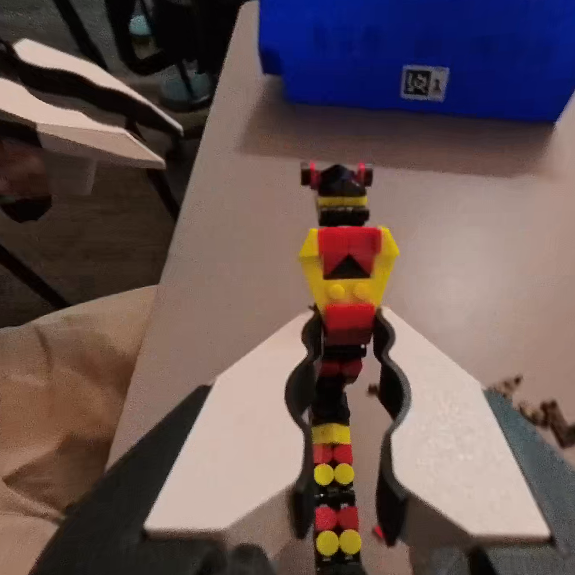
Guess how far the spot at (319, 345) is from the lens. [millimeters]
126 mm

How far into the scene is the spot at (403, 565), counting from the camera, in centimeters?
17.9 cm

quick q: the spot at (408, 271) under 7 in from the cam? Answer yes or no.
no

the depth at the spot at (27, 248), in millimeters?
1418 mm

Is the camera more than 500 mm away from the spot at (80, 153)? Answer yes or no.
no

